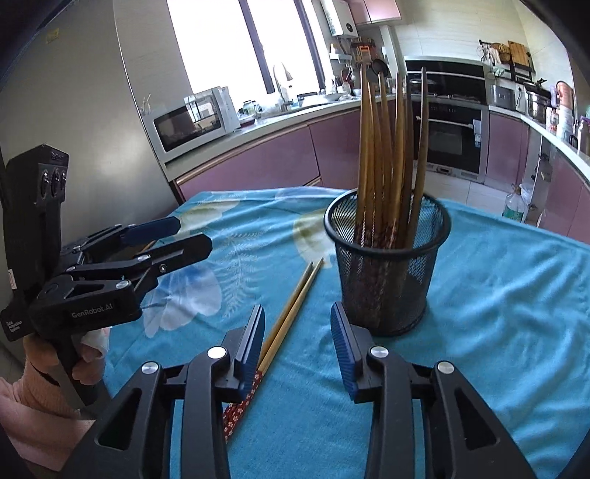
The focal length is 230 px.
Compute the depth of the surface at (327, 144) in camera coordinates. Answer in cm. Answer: 118.6
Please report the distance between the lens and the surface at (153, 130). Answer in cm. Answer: 69.4
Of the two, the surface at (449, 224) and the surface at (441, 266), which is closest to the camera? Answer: surface at (449, 224)
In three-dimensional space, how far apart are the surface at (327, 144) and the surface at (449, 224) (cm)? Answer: 123.4
